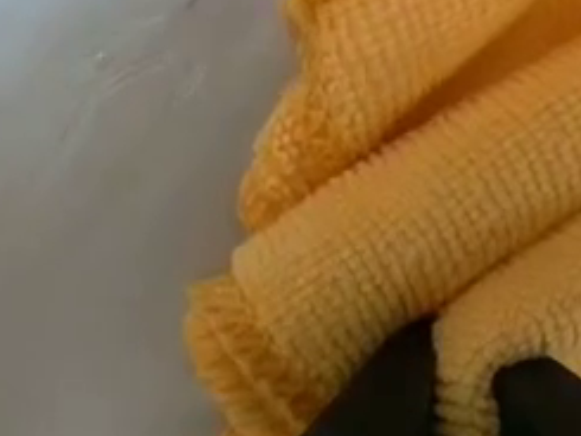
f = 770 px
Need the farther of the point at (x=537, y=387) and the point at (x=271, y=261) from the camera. The point at (x=271, y=261), it's more distant.
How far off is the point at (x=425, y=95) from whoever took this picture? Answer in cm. Roughly 11.1 cm from the viewpoint.
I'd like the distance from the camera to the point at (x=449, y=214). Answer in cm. That's 10.3 cm.
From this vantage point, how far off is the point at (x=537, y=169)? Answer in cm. It's about 10.4 cm away.
